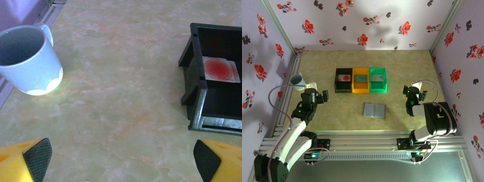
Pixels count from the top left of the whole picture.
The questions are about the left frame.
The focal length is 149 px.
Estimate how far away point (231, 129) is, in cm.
21.1
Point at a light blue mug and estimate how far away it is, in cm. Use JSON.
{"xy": [27, 60], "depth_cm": 20.2}
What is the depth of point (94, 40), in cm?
36.0
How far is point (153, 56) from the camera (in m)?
0.330
